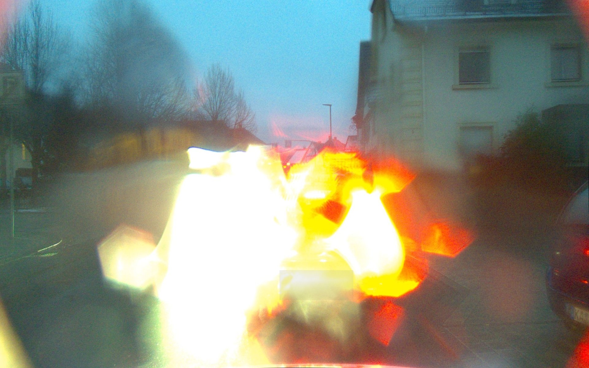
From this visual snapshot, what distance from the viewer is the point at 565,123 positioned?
55.5ft

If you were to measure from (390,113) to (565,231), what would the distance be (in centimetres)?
1640

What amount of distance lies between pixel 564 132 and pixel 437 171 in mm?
4710

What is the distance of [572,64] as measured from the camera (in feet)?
56.3

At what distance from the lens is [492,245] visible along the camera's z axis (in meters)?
10.6

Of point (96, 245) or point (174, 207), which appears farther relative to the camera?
point (174, 207)

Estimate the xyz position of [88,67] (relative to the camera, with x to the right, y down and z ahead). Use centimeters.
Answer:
(-1067, -550, 2509)

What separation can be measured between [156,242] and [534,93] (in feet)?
43.4

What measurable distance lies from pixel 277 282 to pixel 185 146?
30.5 meters

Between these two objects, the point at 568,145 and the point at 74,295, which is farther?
the point at 568,145

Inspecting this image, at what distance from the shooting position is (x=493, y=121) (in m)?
17.0

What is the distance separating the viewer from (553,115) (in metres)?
15.1

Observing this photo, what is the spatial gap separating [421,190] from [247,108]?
32.7m

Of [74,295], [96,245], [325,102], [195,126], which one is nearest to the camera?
[325,102]

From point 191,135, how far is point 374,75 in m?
17.9

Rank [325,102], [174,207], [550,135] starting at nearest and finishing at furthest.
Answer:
1. [325,102]
2. [550,135]
3. [174,207]

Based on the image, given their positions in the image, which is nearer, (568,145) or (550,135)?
(550,135)

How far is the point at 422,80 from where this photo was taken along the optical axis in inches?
672

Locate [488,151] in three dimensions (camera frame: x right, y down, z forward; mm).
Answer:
(6562, -965, 17149)

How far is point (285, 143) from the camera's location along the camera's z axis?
6379cm

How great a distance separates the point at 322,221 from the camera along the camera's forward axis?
206 inches

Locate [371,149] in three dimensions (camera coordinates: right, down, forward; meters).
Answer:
(4.32, -1.79, 29.66)

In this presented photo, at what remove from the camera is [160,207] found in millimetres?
24142
